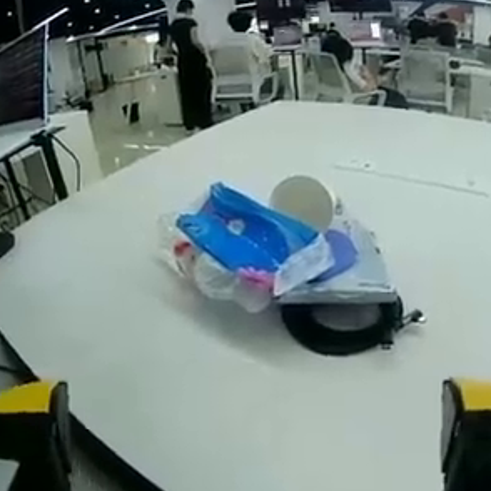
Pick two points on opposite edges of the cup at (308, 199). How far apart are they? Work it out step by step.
Actual span ≈ 6.6 cm
Endpoints: (278, 185), (334, 212)
Span in pixels = sqrt((334 - 278)^2 + (212 - 185)^2) = 62 px
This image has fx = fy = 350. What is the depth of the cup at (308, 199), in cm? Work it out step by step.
Depth = focal length * actual span / span in pixels = 350 * 6.6 / 62 = 37.3 cm
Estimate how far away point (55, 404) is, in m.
0.082
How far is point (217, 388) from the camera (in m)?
0.263
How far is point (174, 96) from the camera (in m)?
4.221
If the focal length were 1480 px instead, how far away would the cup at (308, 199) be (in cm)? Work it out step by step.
Depth = focal length * actual span / span in pixels = 1480 * 6.6 / 62 = 157.5 cm
